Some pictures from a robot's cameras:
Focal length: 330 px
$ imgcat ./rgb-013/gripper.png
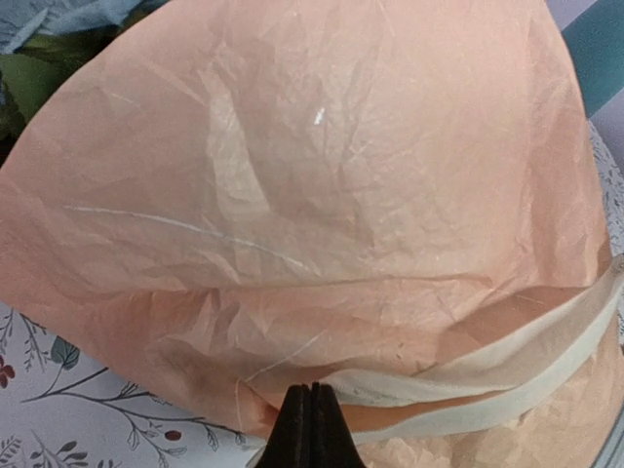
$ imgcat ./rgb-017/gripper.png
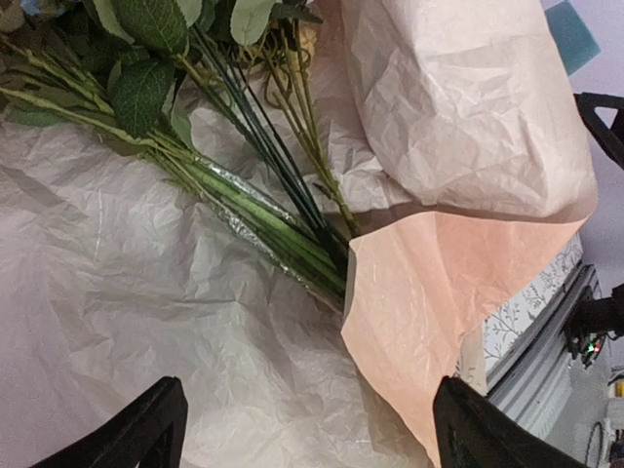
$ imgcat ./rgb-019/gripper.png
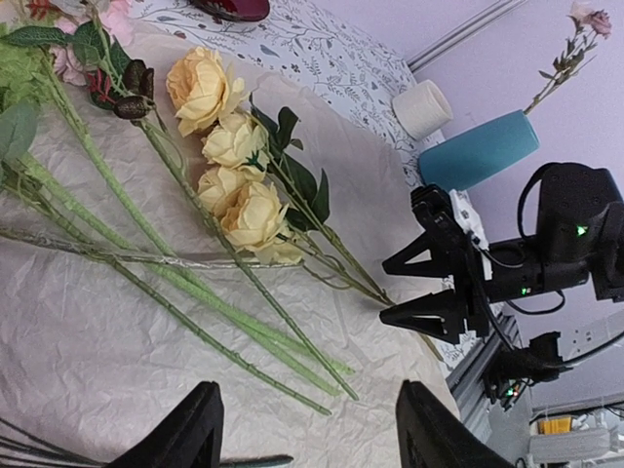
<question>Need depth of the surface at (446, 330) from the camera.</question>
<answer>About 10.6 inches</answer>
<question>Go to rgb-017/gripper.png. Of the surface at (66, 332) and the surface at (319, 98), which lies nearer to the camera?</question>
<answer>The surface at (66, 332)</answer>
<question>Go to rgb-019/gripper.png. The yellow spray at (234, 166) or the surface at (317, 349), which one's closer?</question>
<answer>The yellow spray at (234, 166)</answer>
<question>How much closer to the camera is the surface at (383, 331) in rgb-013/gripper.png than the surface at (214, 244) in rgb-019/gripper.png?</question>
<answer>5.7 inches</answer>
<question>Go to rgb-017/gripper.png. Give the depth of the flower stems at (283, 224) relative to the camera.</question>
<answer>About 8.1 inches</answer>
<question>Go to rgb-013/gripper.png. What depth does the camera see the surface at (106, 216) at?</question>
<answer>About 3.2 inches</answer>
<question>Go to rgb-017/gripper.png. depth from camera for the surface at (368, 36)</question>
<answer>About 8.0 inches</answer>
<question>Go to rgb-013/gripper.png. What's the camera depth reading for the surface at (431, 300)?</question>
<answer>About 4.3 inches</answer>
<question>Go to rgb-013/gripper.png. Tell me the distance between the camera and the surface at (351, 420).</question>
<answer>About 4.1 inches</answer>
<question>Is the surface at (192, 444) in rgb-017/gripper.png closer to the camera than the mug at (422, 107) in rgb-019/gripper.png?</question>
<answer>Yes</answer>
